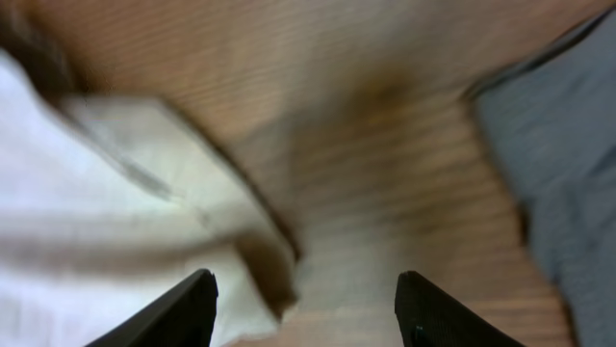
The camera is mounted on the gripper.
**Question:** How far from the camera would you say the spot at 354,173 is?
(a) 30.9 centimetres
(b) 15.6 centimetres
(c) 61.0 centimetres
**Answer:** (b)

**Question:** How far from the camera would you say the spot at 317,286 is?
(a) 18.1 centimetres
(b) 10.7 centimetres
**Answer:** (a)

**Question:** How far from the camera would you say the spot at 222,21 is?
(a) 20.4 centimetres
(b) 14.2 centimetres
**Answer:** (b)

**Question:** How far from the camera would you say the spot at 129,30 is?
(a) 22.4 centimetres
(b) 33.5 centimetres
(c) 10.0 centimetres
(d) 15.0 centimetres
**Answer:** (d)

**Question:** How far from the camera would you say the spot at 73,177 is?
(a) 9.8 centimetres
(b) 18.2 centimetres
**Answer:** (b)

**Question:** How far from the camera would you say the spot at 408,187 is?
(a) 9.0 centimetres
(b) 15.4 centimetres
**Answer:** (b)

